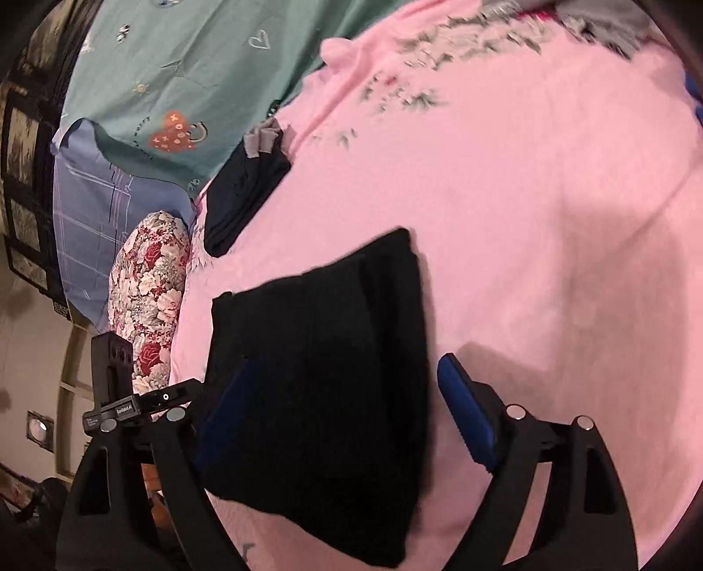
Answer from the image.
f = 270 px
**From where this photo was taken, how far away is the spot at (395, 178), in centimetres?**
21 centimetres

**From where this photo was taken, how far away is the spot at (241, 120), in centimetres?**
54 centimetres

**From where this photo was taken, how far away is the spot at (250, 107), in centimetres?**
51 centimetres

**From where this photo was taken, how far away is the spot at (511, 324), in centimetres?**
11 centimetres

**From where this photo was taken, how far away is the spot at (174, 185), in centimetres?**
59 centimetres

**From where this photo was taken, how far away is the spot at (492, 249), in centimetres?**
13 centimetres

